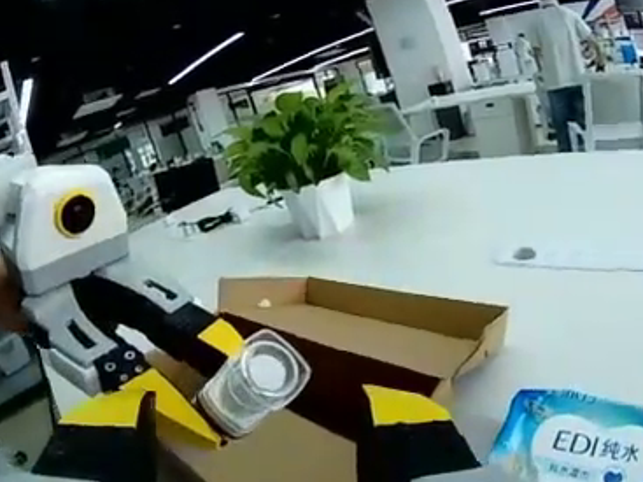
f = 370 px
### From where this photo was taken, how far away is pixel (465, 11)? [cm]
It's 544.7 cm away.

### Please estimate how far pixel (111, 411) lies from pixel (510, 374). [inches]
Straight line: 14.0 in.

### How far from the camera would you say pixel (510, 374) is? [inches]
Depth: 12.6 in.

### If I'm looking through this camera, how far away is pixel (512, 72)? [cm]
448.8 cm from the camera.

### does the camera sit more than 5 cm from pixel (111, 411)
yes

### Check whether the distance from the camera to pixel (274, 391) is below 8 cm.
no

